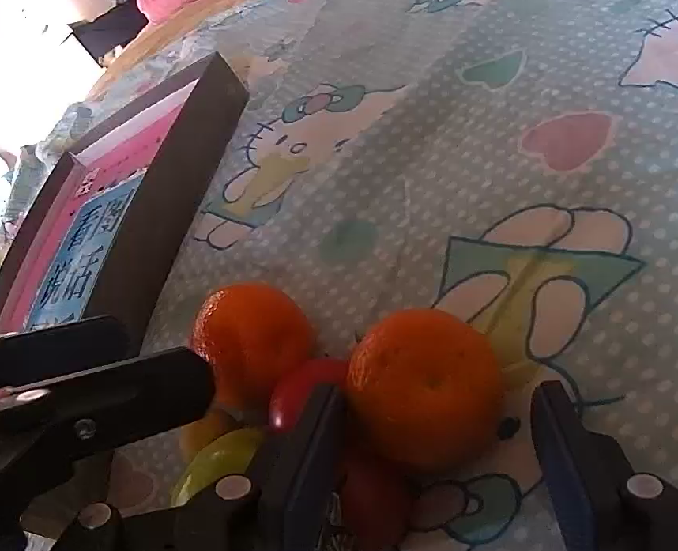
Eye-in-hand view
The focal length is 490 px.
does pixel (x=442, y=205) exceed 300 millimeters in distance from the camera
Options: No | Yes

No

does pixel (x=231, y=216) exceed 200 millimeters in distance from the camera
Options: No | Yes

Yes

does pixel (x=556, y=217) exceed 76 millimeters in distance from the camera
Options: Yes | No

Yes

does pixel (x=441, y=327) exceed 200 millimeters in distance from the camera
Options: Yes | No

No

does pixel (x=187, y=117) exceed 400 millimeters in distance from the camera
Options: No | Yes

No

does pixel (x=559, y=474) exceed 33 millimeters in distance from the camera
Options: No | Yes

Yes

